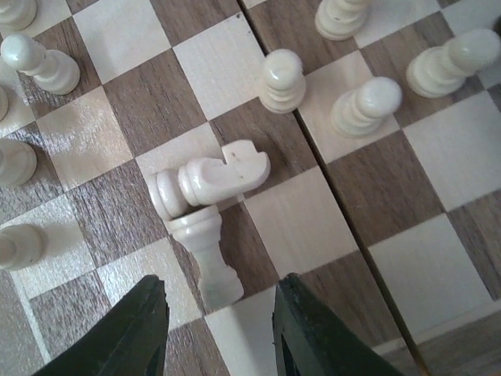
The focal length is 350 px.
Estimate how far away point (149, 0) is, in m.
0.129
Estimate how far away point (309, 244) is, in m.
0.117
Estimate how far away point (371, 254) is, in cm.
11.5
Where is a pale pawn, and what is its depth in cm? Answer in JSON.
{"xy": [55, 71], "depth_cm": 12.1}
